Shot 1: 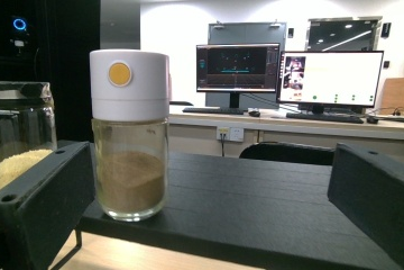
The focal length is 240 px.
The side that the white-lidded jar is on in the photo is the left.
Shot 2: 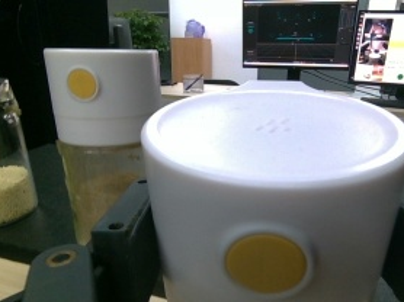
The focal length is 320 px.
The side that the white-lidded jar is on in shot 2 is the right.
